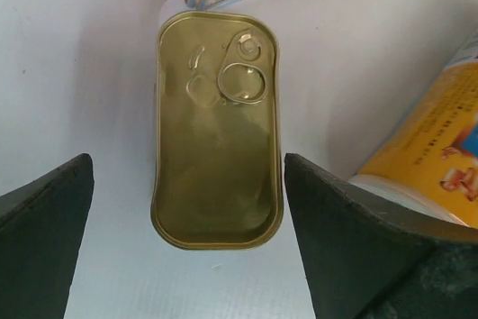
The gold tin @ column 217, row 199 on the left side of the tool? Yes or no? -> no
